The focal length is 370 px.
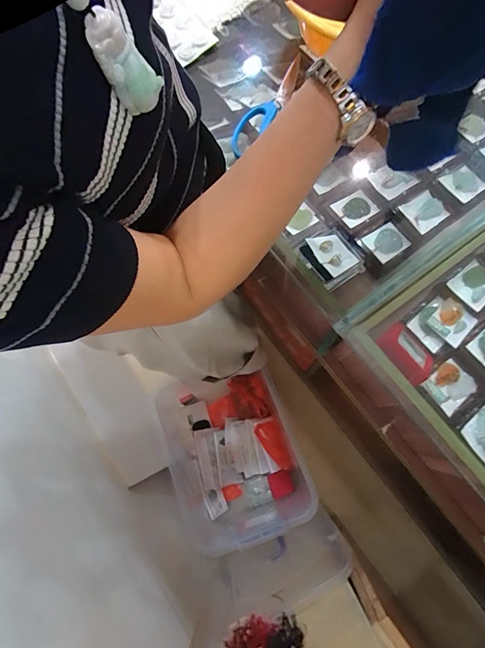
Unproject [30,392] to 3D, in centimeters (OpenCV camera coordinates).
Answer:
(-44.3, 14.4, 76.9)

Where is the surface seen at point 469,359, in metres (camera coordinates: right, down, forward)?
(0.301, 0.048, 0.502)

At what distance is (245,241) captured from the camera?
11.30 inches

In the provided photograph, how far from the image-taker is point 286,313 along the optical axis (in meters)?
0.631

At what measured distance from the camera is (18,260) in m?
0.163

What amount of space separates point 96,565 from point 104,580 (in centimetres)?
2.7

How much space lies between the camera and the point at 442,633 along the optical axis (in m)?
1.498

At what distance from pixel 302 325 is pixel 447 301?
20.8cm

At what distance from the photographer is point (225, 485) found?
3.752ft

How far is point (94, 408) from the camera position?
99.0cm

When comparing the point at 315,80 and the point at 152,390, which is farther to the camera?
the point at 152,390

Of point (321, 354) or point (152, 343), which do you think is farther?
point (321, 354)

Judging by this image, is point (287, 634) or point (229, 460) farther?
point (229, 460)

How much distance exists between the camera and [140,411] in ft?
3.410

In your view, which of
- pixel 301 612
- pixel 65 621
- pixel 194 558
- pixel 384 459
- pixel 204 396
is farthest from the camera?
pixel 204 396

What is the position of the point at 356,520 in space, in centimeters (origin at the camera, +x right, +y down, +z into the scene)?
(58.4, 101.0, 193.5)

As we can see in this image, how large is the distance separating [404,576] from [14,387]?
1.823m

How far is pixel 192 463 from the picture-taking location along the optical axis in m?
1.165

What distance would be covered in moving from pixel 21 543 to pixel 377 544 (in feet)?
5.901

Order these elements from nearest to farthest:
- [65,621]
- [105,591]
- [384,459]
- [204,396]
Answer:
[65,621], [105,591], [384,459], [204,396]

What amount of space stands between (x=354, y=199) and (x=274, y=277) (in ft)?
0.546

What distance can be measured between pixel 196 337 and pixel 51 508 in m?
0.371

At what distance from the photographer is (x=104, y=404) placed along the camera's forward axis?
1007 mm
